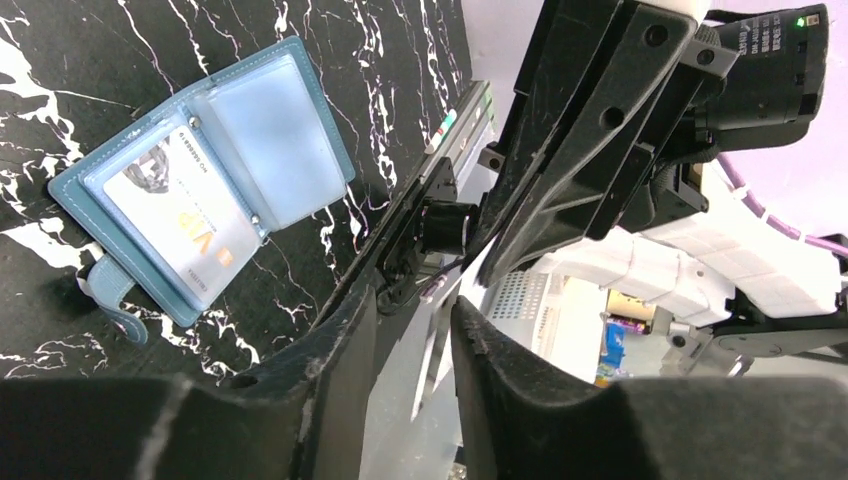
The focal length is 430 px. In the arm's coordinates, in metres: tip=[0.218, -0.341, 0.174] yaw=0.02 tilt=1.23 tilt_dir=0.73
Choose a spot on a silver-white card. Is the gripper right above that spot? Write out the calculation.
Silver-white card: at (180, 215)
Where the gripper would land: (140, 252)
Error right in the image ~ 0.024 m
Error up in the image ~ 0.015 m
Image right, in the arm's axes = (cos(yaw), sin(yaw)) = (cos(0.02), sin(0.02)) = (1.000, 0.020)
Image up, in the arm's axes = (-sin(yaw), cos(yaw)) = (-0.020, 1.000)
Move = error right * image right + error up * image up = 0.024 * (1.000, 0.020) + 0.015 * (-0.020, 1.000) = (0.024, 0.015) m
New position = tip + move = (0.218, -0.341) + (0.024, 0.015) = (0.242, -0.326) m
Distance to move = sqrt(0.024**2 + 0.015**2) = 0.028 m
Lined up (within 0.02 m)? 0.028 >= 0.02, so no
